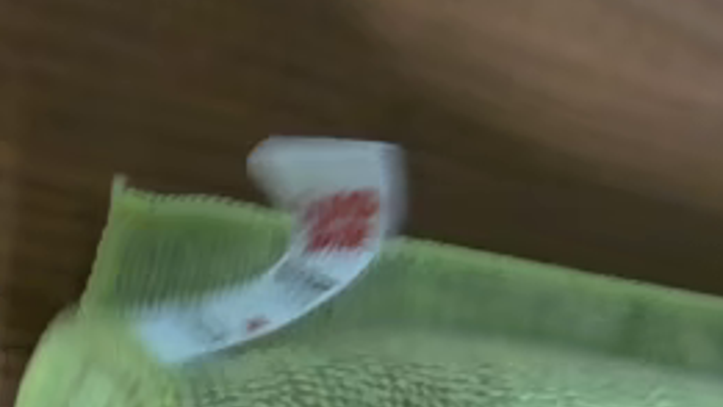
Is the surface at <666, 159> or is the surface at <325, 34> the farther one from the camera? the surface at <666, 159>
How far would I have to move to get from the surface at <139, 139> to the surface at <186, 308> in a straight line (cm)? 3.3 cm
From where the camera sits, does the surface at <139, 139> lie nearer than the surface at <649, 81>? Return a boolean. true
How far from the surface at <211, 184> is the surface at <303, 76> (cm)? 3.0 cm
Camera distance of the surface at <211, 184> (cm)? 17.5 cm
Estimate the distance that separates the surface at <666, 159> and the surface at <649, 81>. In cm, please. 1.9 cm
